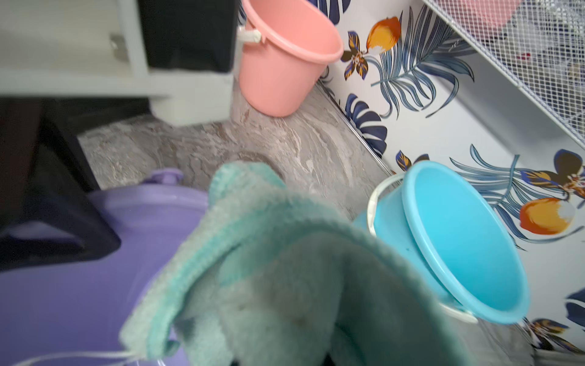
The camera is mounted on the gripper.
distance camera to the point at (465, 256):
36.0 cm
direct distance the point at (404, 27)–the point at (332, 72):
22.3 cm
depth of the point at (404, 27):
48.4 cm
the point at (524, 177)/the point at (332, 72) closer to camera:
the point at (524, 177)
viewer distance to the point at (480, 276):
32.9 cm
